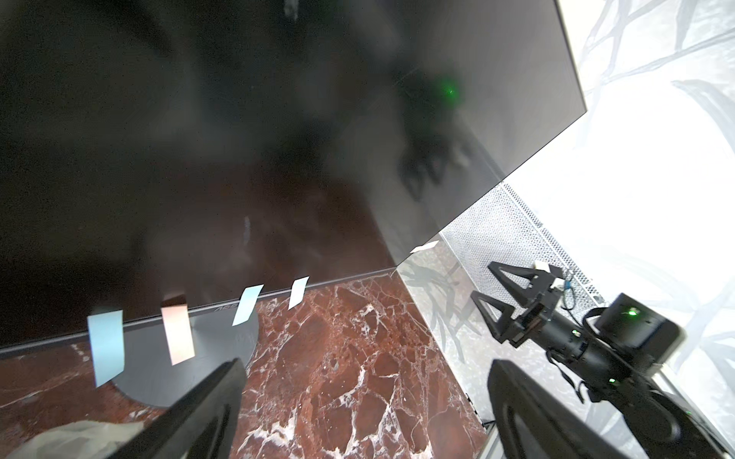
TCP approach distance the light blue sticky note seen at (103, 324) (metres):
0.089
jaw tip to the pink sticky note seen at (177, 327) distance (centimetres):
24.3
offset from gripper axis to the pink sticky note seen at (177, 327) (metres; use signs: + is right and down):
[-0.183, 0.106]
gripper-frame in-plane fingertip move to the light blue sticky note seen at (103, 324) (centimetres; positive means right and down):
[-21.0, 6.9]
